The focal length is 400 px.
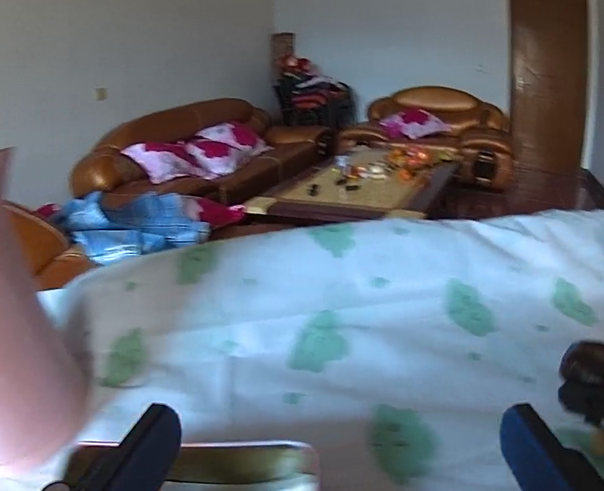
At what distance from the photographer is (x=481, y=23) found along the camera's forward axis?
132.95 inches

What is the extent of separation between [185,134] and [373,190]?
1727 millimetres

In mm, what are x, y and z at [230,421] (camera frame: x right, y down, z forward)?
(-52, 122, 259)

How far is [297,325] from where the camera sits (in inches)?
13.51

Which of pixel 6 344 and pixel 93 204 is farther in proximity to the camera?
pixel 93 204

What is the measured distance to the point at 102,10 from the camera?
2286 mm

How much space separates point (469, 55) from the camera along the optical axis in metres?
3.56

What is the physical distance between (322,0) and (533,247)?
4.53m

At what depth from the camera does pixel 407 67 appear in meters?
3.87

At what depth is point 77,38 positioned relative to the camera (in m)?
2.16

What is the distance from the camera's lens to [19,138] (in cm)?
193.8

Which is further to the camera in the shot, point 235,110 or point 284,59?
point 284,59

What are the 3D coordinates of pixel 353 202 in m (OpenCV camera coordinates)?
(0.209, -0.178, 1.627)

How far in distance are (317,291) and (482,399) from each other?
0.17 m

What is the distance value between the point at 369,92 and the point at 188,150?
2.42 m

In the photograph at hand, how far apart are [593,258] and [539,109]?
13.251 ft

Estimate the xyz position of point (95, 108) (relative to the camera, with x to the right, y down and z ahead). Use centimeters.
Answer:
(-145.2, -99.4, 242.7)

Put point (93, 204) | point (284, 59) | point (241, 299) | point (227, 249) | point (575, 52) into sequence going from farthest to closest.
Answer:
point (284, 59), point (575, 52), point (93, 204), point (227, 249), point (241, 299)

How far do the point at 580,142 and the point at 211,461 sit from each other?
455.2cm

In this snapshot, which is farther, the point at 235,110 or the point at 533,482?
the point at 235,110

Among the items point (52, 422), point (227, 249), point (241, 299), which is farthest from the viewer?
point (227, 249)

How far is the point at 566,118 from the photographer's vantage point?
3.38 metres

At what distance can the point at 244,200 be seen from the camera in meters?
2.48
